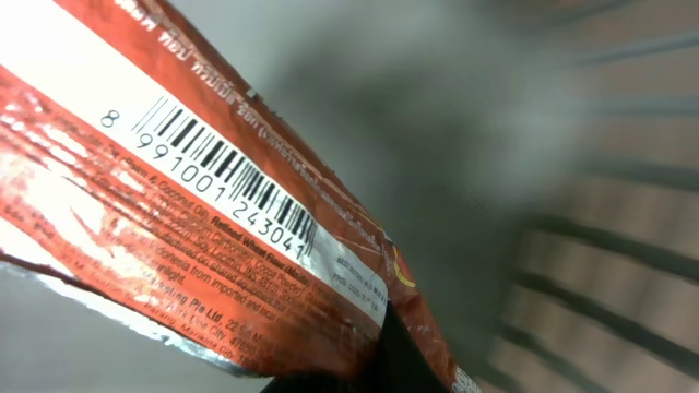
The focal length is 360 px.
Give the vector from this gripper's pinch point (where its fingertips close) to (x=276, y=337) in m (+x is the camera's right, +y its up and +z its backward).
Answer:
(-0.011, 0.011, 0.038)

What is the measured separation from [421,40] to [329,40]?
4.5 centimetres

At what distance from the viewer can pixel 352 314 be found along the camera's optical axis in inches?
2.53

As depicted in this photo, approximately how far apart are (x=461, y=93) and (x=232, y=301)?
16.3 centimetres

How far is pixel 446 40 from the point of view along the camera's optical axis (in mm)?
172

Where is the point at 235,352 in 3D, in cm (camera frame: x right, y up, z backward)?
(-1.8, -2.5, -5.6)

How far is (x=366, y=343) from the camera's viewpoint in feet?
0.213

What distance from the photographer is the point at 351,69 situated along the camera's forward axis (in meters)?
0.162

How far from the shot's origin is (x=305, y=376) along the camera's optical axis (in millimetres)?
59

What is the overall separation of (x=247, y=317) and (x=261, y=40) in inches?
5.05

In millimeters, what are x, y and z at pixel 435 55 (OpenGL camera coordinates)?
(41, 69, -172)

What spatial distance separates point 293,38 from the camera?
0.153 meters

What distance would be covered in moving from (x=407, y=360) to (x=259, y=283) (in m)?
0.030

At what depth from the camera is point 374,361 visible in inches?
2.58

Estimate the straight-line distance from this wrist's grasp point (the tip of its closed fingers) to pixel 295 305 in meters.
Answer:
0.040

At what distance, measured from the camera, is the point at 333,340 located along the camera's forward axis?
0.062 meters

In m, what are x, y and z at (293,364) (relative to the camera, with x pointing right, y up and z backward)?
(-0.010, -0.029, -0.061)

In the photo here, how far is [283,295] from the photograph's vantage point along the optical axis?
0.058 metres
